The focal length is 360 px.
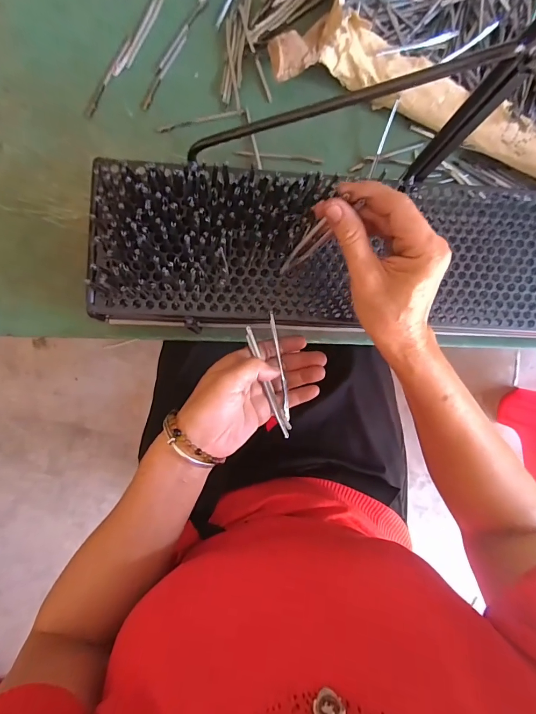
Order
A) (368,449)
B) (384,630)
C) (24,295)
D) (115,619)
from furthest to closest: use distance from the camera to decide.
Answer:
(368,449) → (24,295) → (115,619) → (384,630)

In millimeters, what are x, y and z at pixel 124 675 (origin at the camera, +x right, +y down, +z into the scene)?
(-94, 209, 231)

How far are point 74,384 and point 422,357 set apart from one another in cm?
97.8

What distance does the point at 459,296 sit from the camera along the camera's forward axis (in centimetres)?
43.3

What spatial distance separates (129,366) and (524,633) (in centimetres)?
98.1

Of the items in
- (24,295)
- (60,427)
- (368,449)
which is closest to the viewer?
(24,295)

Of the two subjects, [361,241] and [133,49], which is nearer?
[361,241]

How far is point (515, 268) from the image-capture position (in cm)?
43.4

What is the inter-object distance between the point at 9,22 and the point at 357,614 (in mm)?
670

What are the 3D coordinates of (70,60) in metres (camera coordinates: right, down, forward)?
(-0.220, -0.331, 0.417)

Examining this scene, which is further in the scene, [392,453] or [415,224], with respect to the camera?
[392,453]

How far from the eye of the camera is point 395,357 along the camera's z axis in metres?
0.277

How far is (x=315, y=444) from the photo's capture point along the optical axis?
468 millimetres

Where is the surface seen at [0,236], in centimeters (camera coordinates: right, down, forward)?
(-29.6, -13.3, 41.1)

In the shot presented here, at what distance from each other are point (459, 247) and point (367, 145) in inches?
6.49

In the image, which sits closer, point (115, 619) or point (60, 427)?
point (115, 619)

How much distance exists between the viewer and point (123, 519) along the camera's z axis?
307mm

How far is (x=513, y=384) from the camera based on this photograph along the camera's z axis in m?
1.078

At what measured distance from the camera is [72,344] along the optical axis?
965mm

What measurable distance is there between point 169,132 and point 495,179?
15.52 inches

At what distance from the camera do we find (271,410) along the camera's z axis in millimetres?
337

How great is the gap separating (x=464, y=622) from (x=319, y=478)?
22.9 centimetres

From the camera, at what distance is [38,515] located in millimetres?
1050
